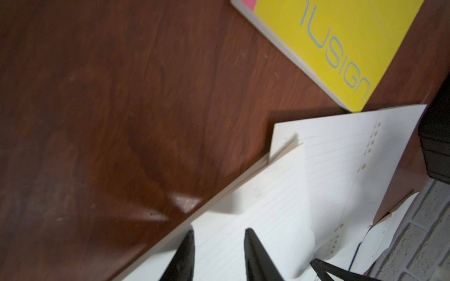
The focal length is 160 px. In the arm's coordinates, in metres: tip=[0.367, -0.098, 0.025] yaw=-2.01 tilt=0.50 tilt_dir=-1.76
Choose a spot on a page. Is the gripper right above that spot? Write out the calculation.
Page: at (267, 206)
Going straight down, the gripper lands at: (215, 222)
Offset right in the picture ≈ 0.045 m
Offset up in the picture ≈ -0.006 m, ignoring height (the point only appears above the landing spot because of the viewpoint)
Picture right, in the arm's axes = (cos(yaw), sin(yaw)) = (cos(-2.01), sin(-2.01)) = (-0.425, -0.905)
Picture up, in the arm's axes = (-sin(yaw), cos(yaw)) = (0.905, -0.425)
Move = offset right × picture right + offset up × picture up = 0.045 × (-0.425, -0.905) + (-0.006) × (0.905, -0.425) = (-0.025, -0.038) m
New position = tip + move = (0.367, -0.098) + (-0.025, -0.038) = (0.342, -0.136) m
Length of the move = √((-0.025)² + (-0.038)²) = 0.045 m
Lined up (within 0.02 m)? 0.045 ≥ 0.02, so no
